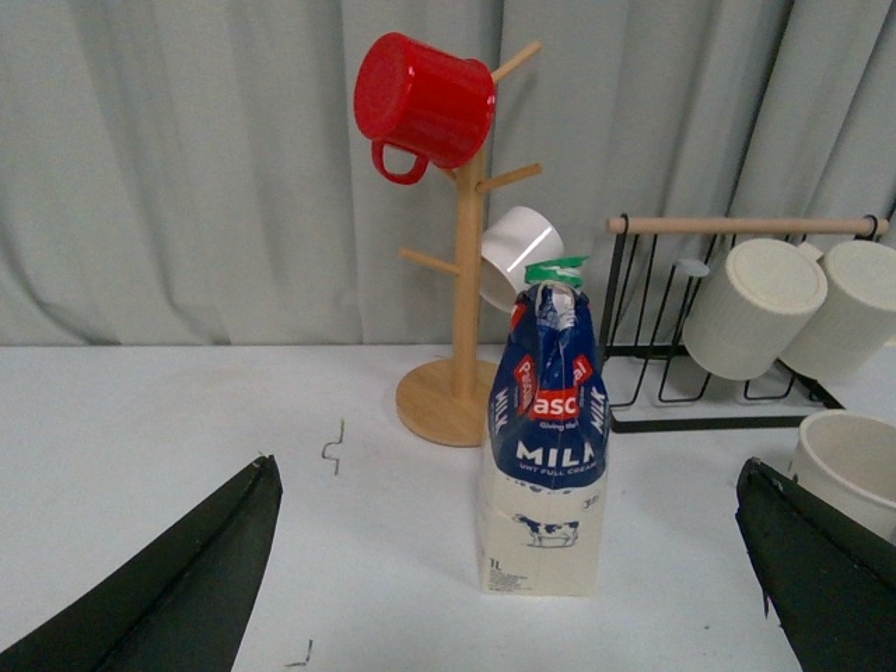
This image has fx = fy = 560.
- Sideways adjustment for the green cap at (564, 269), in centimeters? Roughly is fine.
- 5cm right
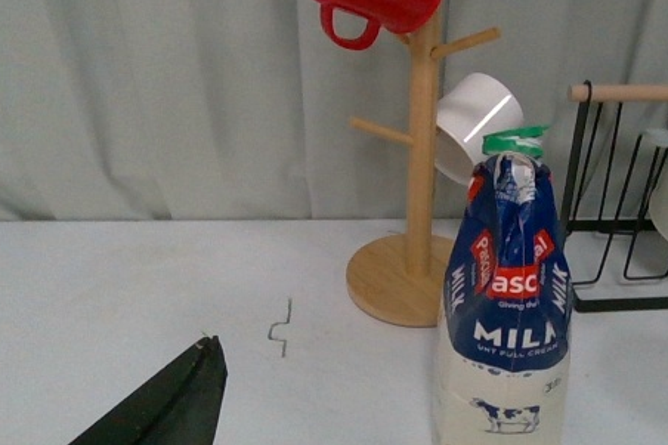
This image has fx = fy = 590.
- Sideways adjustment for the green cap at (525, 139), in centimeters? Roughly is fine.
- 5cm right
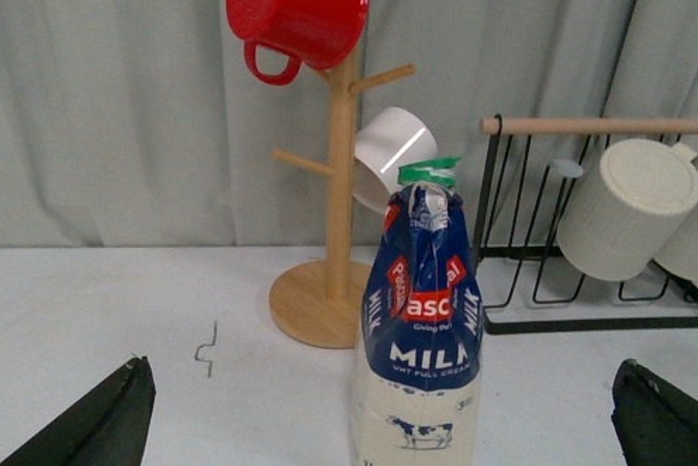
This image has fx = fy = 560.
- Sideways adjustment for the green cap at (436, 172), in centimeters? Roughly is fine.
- 5cm right
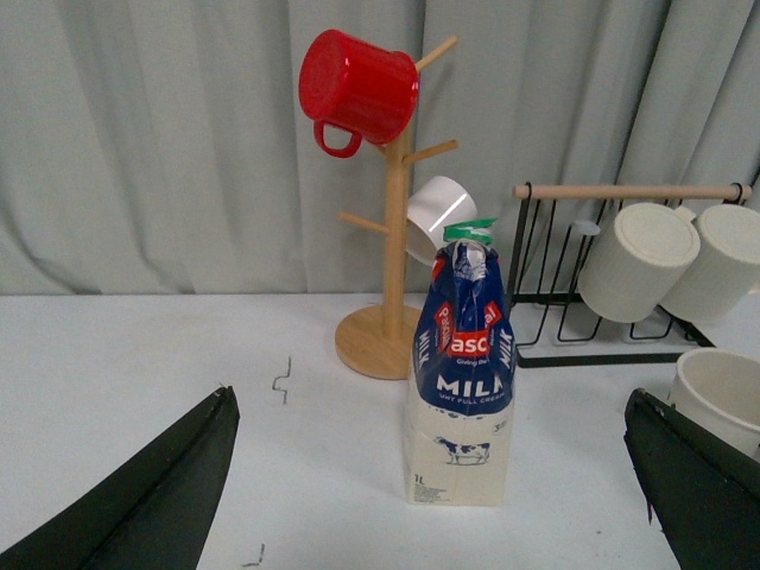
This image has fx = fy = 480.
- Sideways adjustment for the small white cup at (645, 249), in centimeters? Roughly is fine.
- 22cm right
